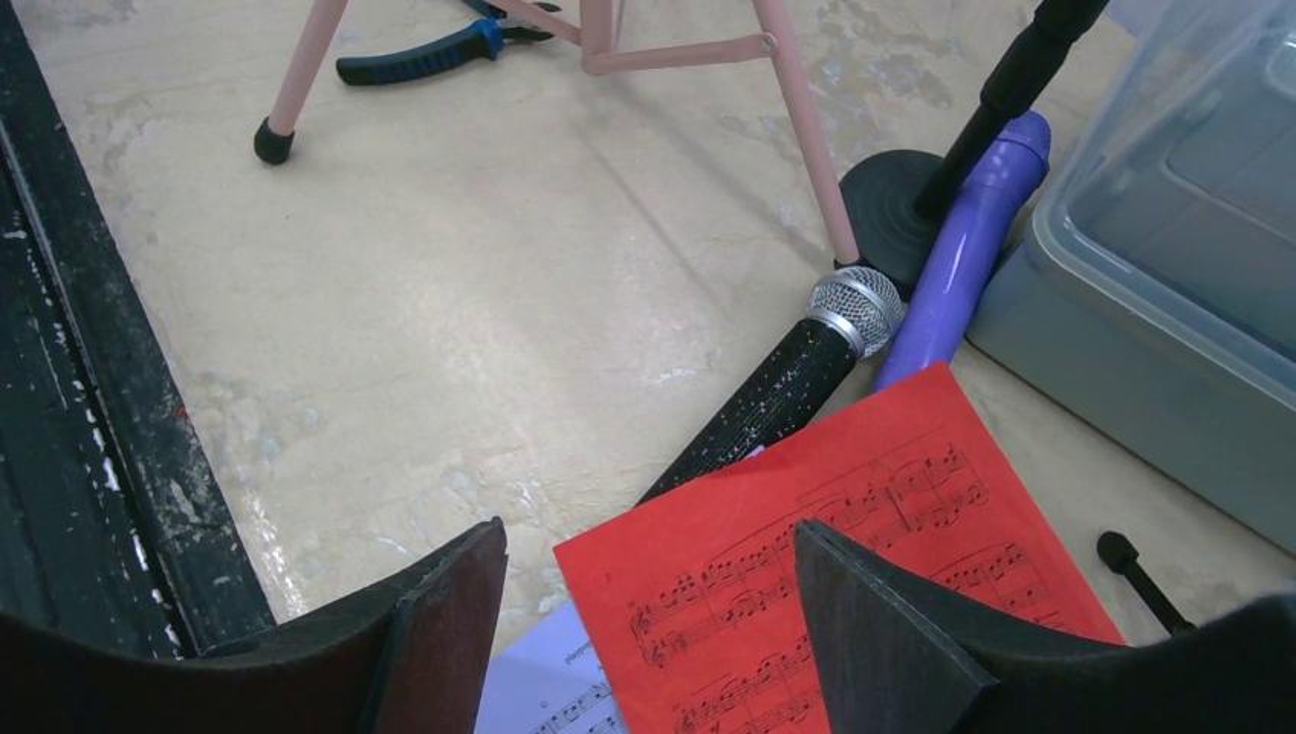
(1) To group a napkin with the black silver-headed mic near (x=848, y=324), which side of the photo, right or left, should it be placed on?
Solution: right
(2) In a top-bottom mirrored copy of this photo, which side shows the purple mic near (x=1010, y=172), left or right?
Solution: right
